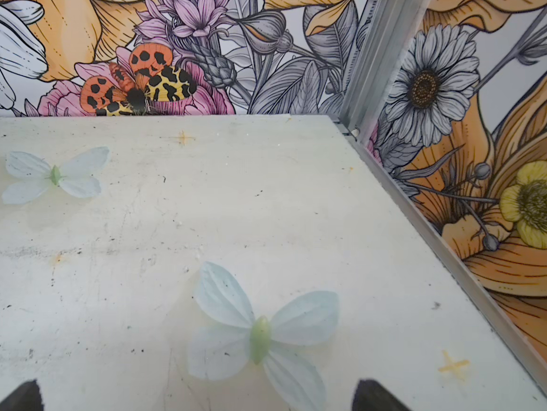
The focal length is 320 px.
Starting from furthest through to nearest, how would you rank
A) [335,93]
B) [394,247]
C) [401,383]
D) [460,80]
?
[335,93]
[460,80]
[394,247]
[401,383]

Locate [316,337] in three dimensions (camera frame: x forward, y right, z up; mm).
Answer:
(222, 26, -83)

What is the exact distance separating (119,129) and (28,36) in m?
0.142

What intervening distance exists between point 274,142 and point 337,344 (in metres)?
0.234

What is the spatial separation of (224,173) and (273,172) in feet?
0.174

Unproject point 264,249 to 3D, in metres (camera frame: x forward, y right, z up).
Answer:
(0.268, -0.010, -0.035)

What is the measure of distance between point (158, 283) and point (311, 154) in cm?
23.4

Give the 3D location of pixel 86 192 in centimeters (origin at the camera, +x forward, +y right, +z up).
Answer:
(26.8, -17.6, 1.1)

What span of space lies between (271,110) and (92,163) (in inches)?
10.69

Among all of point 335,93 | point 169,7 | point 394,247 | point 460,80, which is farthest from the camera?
point 335,93

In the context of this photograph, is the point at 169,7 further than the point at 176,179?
Yes

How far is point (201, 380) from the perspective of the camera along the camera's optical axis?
18.1 centimetres

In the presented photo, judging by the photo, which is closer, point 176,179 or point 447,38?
point 176,179

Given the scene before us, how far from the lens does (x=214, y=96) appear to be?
440 millimetres

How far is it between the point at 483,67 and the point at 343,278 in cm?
24.0

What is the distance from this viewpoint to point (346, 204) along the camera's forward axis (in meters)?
0.333

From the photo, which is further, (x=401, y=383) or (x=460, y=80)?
(x=460, y=80)

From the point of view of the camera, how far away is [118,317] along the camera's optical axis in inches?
7.60

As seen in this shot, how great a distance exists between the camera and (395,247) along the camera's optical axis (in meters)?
0.303

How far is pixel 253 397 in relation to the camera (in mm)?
183

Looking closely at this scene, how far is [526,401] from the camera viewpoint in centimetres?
22.9

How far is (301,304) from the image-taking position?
238 millimetres

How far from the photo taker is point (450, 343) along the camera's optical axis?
24.6 cm
